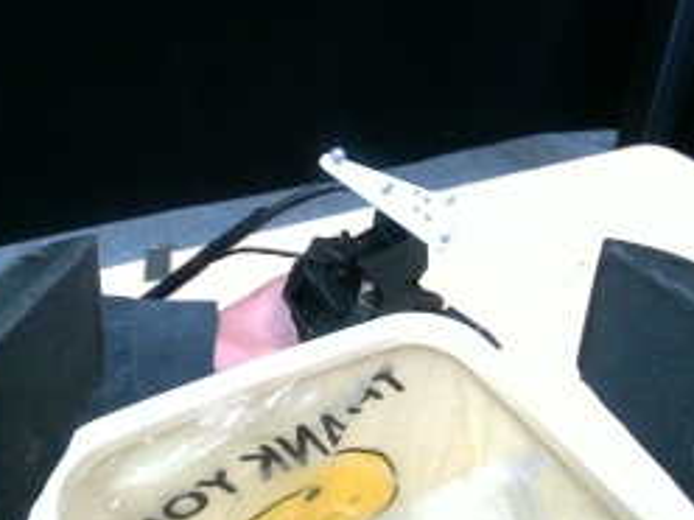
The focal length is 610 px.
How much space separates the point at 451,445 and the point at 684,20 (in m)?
1.37

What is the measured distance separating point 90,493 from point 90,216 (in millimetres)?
1078

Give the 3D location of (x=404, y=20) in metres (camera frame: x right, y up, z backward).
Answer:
(0.108, 0.466, -1.187)

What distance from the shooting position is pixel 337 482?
0.26 m

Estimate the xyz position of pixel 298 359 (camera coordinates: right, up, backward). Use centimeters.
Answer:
(-1.8, -3.5, -21.4)

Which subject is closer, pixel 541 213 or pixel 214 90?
pixel 541 213

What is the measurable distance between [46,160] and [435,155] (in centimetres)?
82.7

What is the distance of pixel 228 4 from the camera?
3.405 feet

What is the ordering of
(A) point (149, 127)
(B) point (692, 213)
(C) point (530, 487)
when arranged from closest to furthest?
(C) point (530, 487), (B) point (692, 213), (A) point (149, 127)

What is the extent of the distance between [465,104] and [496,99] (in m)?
0.08

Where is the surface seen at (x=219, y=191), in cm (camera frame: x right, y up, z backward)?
(-26.8, 14.4, -124.9)

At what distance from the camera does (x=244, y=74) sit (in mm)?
1124

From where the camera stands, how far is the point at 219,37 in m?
1.07

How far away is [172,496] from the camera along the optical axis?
212 mm

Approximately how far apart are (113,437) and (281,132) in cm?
108.5

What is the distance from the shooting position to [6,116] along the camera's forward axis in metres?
1.00

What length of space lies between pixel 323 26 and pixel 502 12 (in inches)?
15.19

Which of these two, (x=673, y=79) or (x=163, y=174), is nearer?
(x=163, y=174)

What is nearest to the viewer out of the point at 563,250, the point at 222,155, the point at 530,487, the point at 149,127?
the point at 530,487

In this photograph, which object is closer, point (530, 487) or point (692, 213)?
point (530, 487)

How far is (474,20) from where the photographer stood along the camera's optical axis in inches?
49.00

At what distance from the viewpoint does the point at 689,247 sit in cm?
51.0

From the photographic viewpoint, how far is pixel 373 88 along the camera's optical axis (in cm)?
124.7
